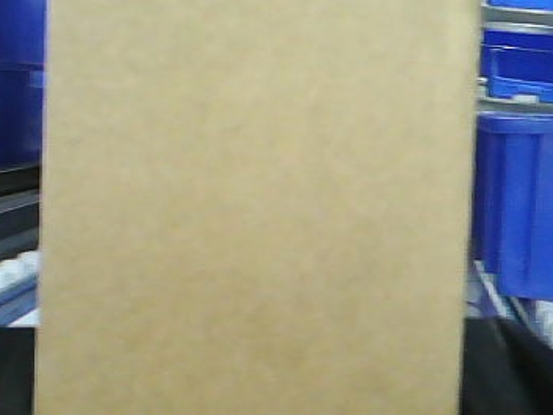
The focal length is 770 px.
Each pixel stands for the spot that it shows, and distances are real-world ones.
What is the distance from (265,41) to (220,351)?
36 millimetres

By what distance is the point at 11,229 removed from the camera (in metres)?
0.74

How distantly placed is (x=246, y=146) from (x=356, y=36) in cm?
1.8

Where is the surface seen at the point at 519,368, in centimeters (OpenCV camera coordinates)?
(3.1, 2.0, 10.3)

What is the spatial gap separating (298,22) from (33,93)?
1.00m

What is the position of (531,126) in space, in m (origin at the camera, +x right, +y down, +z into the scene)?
(0.225, -0.073, 0.701)

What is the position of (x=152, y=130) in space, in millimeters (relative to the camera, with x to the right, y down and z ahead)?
(-14, -9, 88)

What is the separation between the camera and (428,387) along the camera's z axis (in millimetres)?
92

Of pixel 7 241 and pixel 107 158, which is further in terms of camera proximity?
pixel 7 241

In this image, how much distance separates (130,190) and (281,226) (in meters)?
0.02

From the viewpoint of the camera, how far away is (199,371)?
91 millimetres

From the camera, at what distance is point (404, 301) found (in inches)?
3.57

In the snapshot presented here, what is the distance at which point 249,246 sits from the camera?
0.09 metres

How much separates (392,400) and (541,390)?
0.74 inches

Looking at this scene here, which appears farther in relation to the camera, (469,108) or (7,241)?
(7,241)

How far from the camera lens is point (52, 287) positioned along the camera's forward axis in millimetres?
90

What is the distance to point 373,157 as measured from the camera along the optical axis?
89 mm

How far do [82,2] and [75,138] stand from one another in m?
0.02

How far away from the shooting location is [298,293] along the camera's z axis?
0.09 meters

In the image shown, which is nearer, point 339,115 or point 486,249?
point 339,115

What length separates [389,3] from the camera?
87 millimetres
